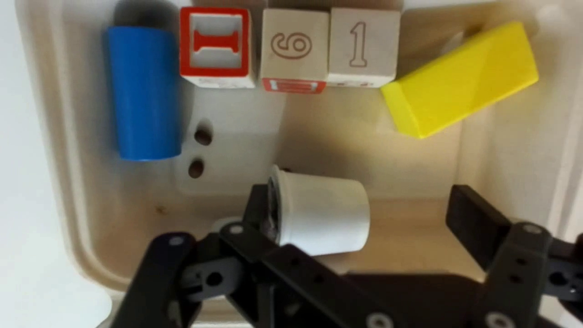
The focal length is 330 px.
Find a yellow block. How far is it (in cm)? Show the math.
Pixel: (486, 69)
Endpoints: (448, 53), (477, 111)
Size in the image = √((477 − 448)² + (111 − 53)²) = 65 px
Real size ≈ 2.9 cm
Depth = focal length × real size ÷ size in the image = 330 × 2.9 ÷ 65 = 14.7 cm
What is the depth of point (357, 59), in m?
0.147
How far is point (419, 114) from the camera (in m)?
0.153
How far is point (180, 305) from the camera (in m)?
0.089
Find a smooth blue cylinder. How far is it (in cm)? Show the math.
Pixel: (142, 46)
Endpoints: (140, 26), (153, 160)
Size in the image = √((153 − 140)² + (160 − 26)²) = 135 px
Real size ≈ 6.1 cm
Depth = focal length × real size ÷ size in the image = 330 × 6.1 ÷ 135 = 14.9 cm
